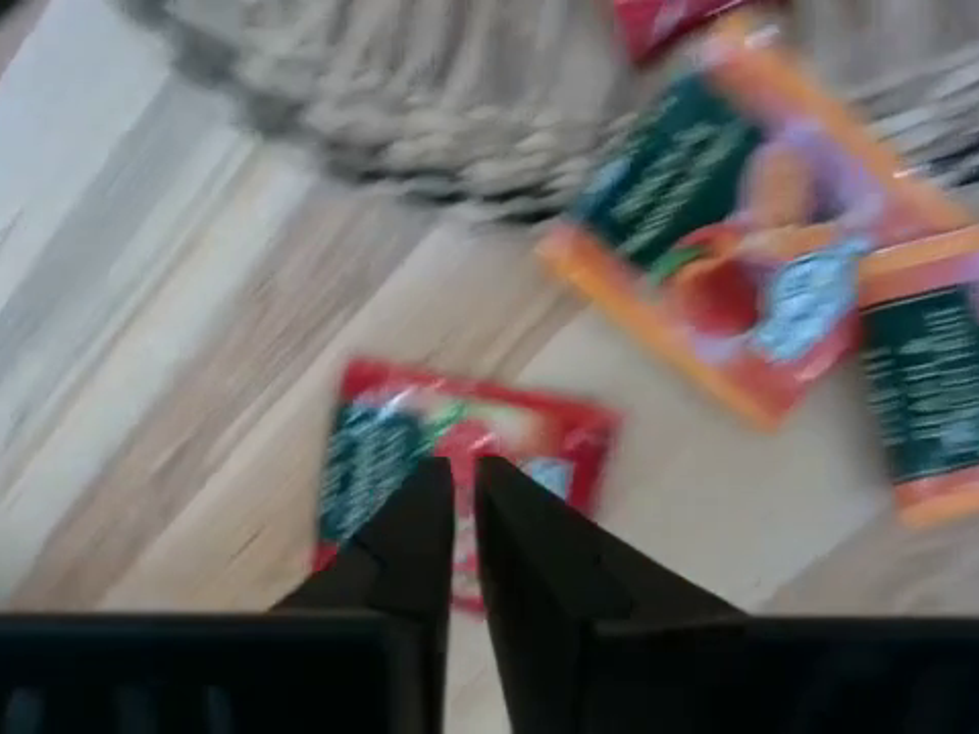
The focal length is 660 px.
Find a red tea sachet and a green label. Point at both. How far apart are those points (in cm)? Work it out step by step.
Red tea sachet: at (413, 414), depth ≈ 18.4 cm
Green label: at (939, 365), depth ≈ 15.2 cm
Offset across the image ≈ 12.3 cm
Depth offset = 18.4 - 15.2 = 3.2 cm
Straight-line distance = √(offset across the image² + depth offset²) = √(12.3² + 3.2²) = 12.7 cm
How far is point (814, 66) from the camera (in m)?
0.149
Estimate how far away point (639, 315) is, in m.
0.163
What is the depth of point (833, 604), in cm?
16.8
